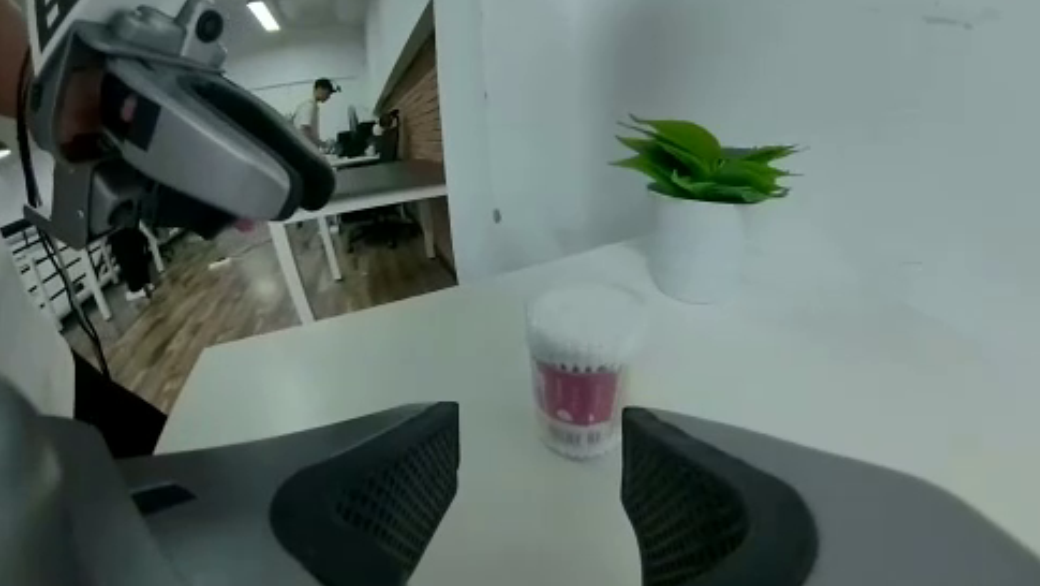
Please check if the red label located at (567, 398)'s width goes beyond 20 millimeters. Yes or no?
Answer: Yes
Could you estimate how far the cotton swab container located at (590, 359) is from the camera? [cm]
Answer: About 12.3 centimeters.
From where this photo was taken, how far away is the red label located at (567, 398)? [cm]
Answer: The camera is 13.4 centimeters from the red label located at (567, 398).
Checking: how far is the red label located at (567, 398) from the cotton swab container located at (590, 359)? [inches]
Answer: Around 1.0 inches.
